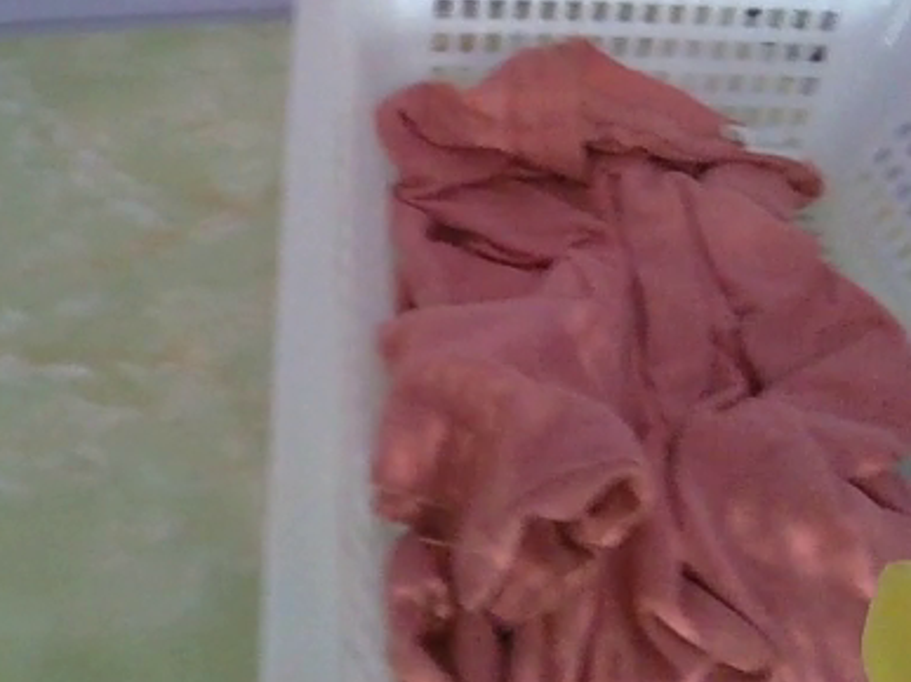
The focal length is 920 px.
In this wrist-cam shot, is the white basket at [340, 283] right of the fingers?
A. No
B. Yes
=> A
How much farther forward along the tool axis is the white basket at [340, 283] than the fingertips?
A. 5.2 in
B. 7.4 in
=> A
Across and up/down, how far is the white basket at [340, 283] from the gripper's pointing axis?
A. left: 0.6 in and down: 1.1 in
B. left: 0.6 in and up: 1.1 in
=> A
